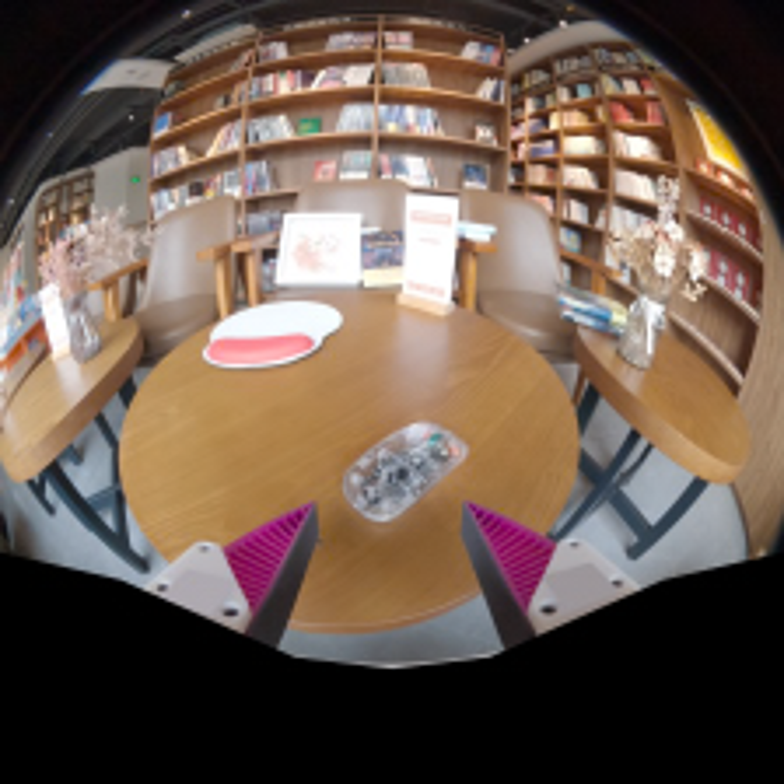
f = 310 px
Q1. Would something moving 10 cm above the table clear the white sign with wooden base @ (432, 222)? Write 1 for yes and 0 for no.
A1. 0

